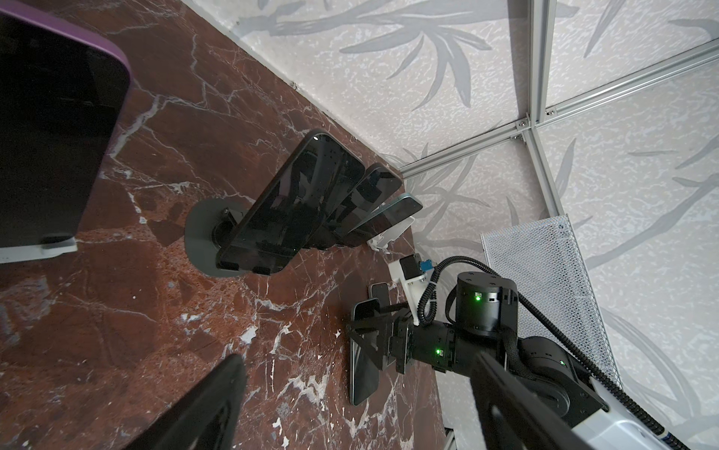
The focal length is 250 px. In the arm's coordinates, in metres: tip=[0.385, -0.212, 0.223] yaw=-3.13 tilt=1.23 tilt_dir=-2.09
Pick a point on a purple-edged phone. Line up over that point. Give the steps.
Purple-edged phone: pixel (66, 77)
Where the gripper would land: (135, 371)
Gap right in the image ≈ -0.102 m
Gap up in the image ≈ 0.096 m
Image right, in the arm's axes = (cos(yaw), sin(yaw)) = (cos(-3.13), sin(-3.13)) = (-1.000, -0.012)
Image up, in the arm's axes = (-sin(yaw), cos(yaw)) = (0.012, -1.000)
Move = gap right * image right + gap up * image up = -0.102 * (-1.000, -0.012) + 0.096 * (0.012, -1.000) = (0.103, -0.095) m
Target = tip + move = (0.385, -0.212) + (0.103, -0.095) = (0.488, -0.307) m
Length of the move = sqrt(0.103^2 + (-0.095)^2) = 0.140 m
Lined up to begin with (within 0.02 m)? 0.140 >= 0.02, so no
